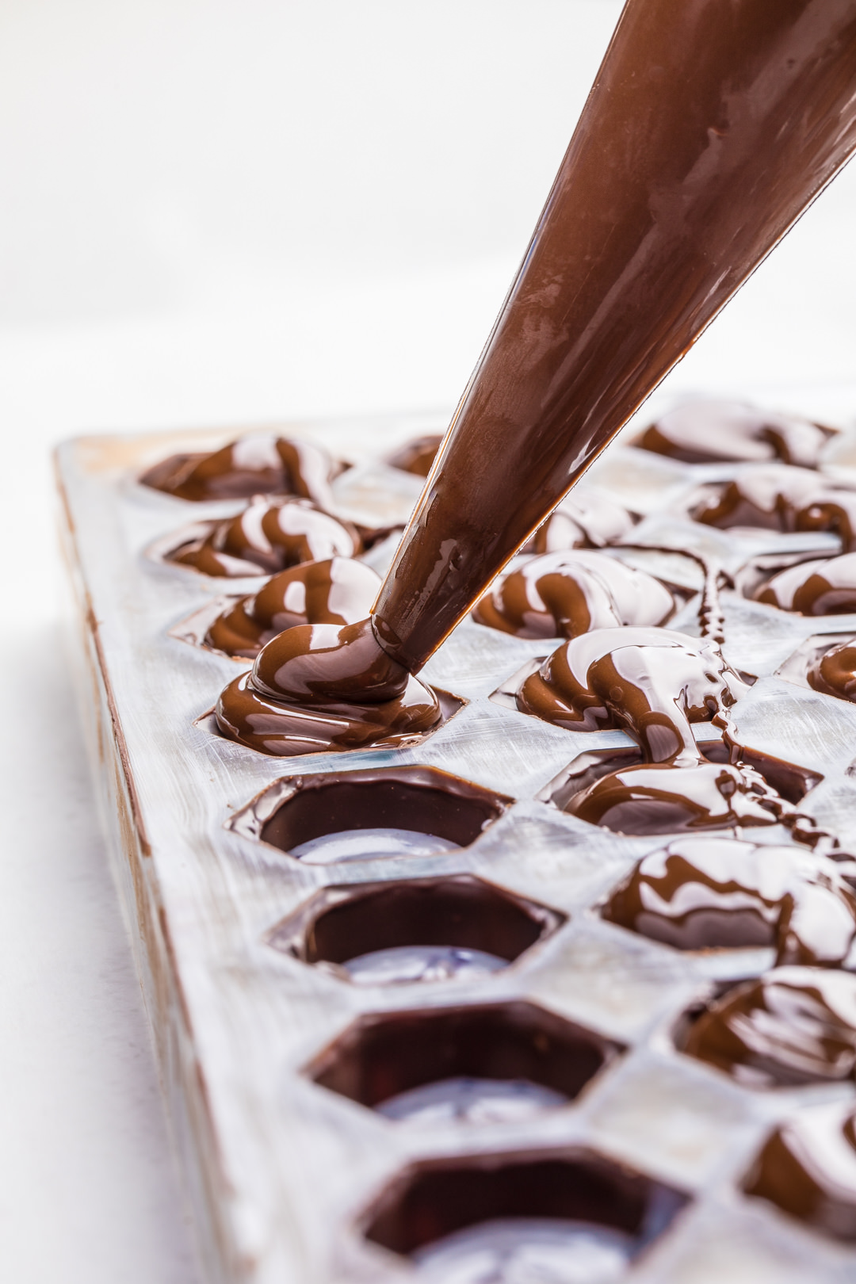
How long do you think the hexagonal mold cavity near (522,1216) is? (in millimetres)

I'd say 30 mm.

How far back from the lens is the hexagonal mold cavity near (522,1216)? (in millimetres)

205 mm or so.

